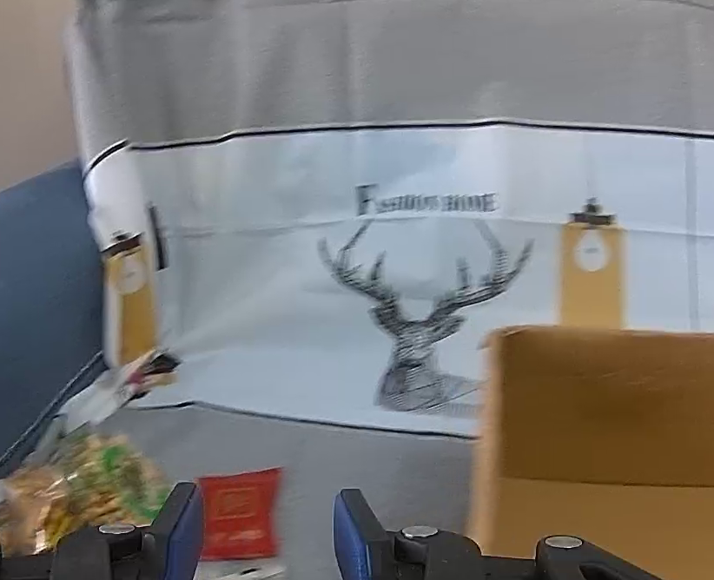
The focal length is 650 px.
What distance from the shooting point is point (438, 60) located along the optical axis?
1.871 feet

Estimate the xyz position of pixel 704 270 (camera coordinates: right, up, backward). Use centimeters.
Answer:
(32.0, 2.4, -53.5)

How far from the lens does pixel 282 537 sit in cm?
37.4

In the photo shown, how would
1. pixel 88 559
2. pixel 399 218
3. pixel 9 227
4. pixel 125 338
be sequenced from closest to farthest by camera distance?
pixel 88 559 < pixel 9 227 < pixel 125 338 < pixel 399 218

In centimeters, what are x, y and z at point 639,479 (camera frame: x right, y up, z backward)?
(17.8, -11.2, -36.3)

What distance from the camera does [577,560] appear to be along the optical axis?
3.34 inches

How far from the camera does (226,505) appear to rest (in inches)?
15.30

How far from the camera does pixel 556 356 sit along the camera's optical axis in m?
0.34

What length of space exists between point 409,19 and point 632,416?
0.40m

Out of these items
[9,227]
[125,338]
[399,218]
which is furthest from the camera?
[399,218]

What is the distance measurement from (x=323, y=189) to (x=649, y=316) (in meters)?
0.32

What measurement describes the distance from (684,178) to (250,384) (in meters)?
0.43

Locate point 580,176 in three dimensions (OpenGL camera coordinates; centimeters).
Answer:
(20.3, 10.4, -55.8)

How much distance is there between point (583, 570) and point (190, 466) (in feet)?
1.28

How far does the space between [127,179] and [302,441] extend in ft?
0.93

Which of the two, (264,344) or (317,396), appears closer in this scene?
(317,396)

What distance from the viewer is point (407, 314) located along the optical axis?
0.57 metres

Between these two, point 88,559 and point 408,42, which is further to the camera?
point 408,42

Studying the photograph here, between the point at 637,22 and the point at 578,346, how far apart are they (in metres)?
0.37

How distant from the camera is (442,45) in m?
0.57

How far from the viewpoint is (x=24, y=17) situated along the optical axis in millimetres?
782

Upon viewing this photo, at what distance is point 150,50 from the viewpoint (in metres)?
0.59
